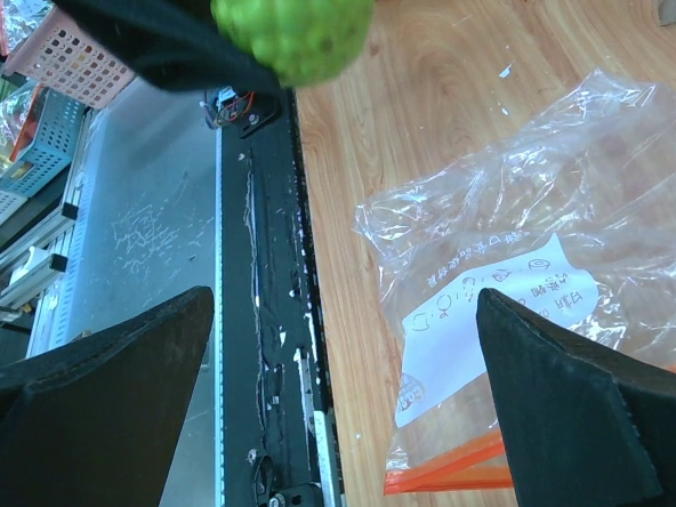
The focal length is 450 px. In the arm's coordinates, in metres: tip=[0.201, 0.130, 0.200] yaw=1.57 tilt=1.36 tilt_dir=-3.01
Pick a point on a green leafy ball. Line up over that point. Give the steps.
Green leafy ball: at (303, 22)
Spot straight below the gripper: (455, 355)
Gap right in the image ≈ -0.006 m
Gap up in the image ≈ 0.115 m
Image right, in the arm's axes = (cos(yaw), sin(yaw)) = (cos(1.57), sin(1.57)) = (0.001, 1.000)
Image up, in the arm's axes = (-sin(yaw), cos(yaw)) = (-1.000, 0.001)
Move = gap right * image right + gap up * image up = -0.006 * (0.001, 1.000) + 0.115 * (-1.000, 0.001) = (-0.115, -0.006) m
New position = tip + move = (0.201, 0.130) + (-0.115, -0.006) = (0.086, 0.124) m
Distance to move = sqrt((-0.115)^2 + (-0.006)^2) = 0.115 m
Lined up to begin with (within 0.02 m)? 0.115 >= 0.02, so no
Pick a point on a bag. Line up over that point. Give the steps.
Bag: at (592, 216)
Spot straight below the gripper: (455, 355)
Gap right in the image ≈ 0.074 m
Gap up in the image ≈ 0.100 m
Image right, in the arm's axes = (cos(yaw), sin(yaw)) = (cos(1.57), sin(1.57)) = (0.001, 1.000)
Image up, in the arm's axes = (-sin(yaw), cos(yaw)) = (-1.000, 0.001)
Move = gap right * image right + gap up * image up = 0.074 * (0.001, 1.000) + 0.100 * (-1.000, 0.001) = (-0.100, 0.074) m
New position = tip + move = (0.201, 0.130) + (-0.100, 0.074) = (0.101, 0.204) m
Distance to move = sqrt((-0.100)^2 + 0.074^2) = 0.124 m
Lined up to begin with (within 0.02 m)? 0.124 >= 0.02, so no
